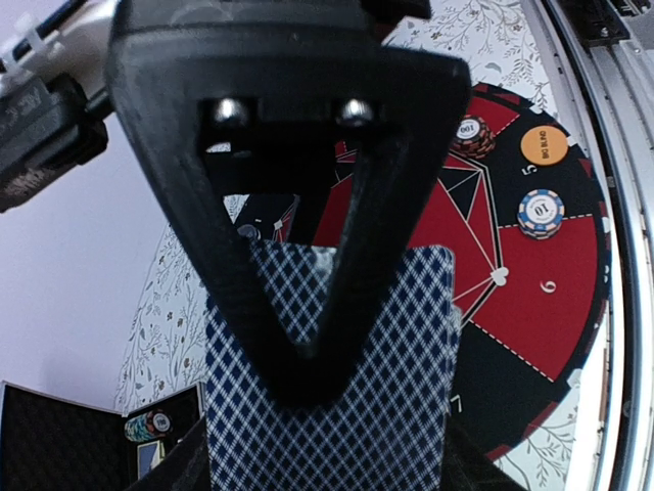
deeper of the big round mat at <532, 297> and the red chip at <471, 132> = The red chip.
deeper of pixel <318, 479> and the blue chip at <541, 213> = The blue chip at <541, 213>.
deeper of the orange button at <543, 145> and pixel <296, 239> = The orange button at <543, 145>.
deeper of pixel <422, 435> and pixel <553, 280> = Pixel <553, 280>.
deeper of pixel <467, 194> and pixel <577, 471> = Pixel <467, 194>.
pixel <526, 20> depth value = 363 millimetres.
